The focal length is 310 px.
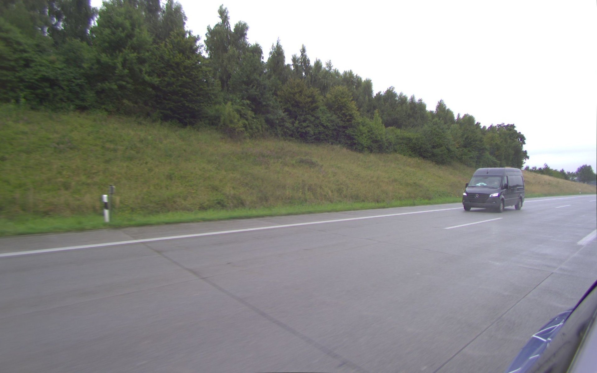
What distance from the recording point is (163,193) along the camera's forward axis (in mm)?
15023

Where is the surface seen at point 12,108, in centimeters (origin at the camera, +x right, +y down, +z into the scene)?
(-1652, -422, 1807)

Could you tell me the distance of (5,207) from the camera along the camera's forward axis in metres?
11.1

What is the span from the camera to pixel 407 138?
4733cm

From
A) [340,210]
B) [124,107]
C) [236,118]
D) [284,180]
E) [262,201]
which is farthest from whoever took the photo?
[236,118]

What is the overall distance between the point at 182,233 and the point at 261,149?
18517mm

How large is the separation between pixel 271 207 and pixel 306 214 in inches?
165

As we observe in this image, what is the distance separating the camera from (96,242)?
24.9 feet

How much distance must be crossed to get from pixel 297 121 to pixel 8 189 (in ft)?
82.5

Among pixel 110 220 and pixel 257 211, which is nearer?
pixel 110 220

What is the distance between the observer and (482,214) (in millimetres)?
15431

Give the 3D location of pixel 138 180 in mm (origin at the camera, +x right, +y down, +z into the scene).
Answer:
(-8097, -118, 15973)

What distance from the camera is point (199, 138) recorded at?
24.5 meters

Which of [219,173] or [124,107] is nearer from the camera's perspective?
[219,173]

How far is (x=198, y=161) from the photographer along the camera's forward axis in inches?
809

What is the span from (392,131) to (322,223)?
43.1 m

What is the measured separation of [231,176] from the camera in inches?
779

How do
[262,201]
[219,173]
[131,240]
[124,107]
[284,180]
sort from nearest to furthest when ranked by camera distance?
[131,240], [262,201], [219,173], [284,180], [124,107]

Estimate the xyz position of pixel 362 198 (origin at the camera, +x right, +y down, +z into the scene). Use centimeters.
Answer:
(529, 115, 2396)

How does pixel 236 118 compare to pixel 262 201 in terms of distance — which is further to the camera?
pixel 236 118

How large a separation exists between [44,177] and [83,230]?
609cm

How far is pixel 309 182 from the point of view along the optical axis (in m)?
22.0

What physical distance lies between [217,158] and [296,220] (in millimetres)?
11545
